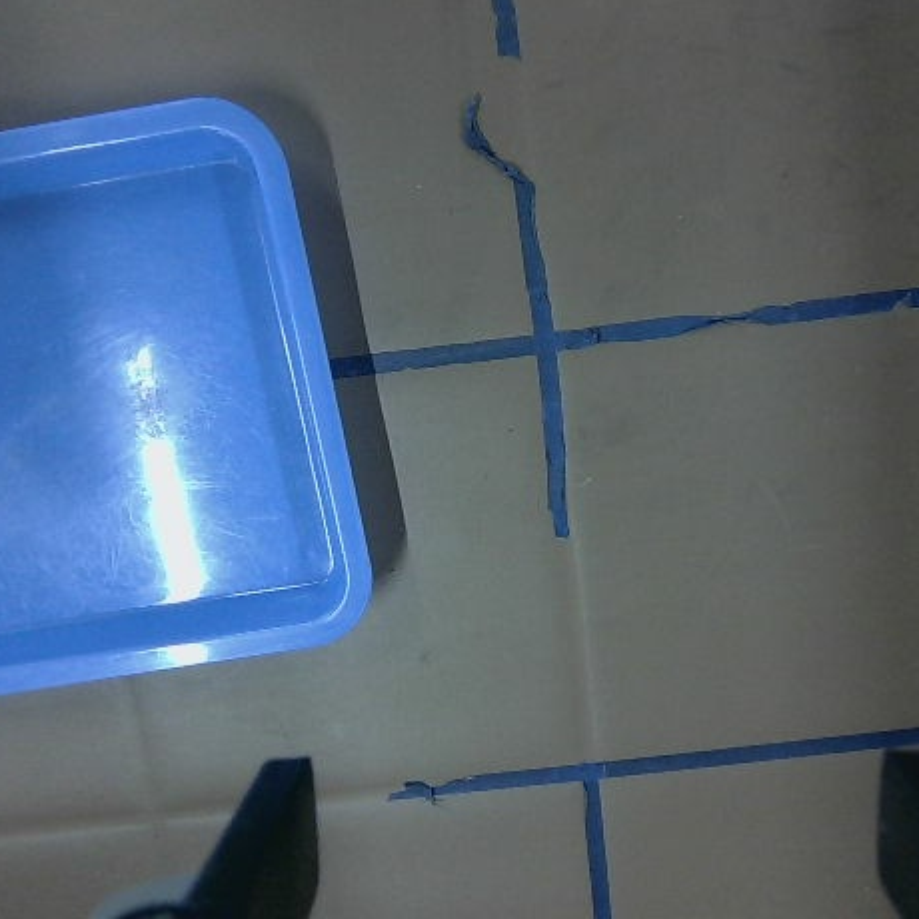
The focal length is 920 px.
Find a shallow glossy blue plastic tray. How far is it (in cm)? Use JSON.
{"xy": [116, 490], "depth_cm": 47.4}
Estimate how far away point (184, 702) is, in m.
0.501
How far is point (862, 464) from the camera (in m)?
0.474
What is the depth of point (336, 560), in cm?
47.1
